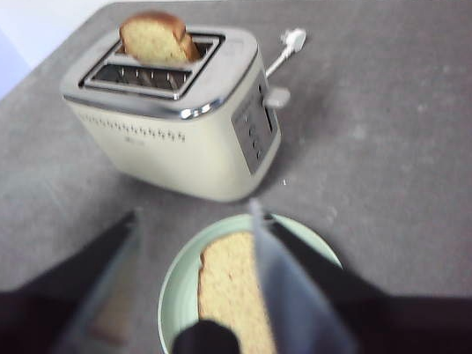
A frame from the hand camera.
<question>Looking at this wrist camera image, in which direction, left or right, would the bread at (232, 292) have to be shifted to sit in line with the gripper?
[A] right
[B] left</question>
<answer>[B] left</answer>
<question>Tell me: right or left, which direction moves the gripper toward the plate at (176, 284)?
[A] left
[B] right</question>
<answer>[A] left</answer>
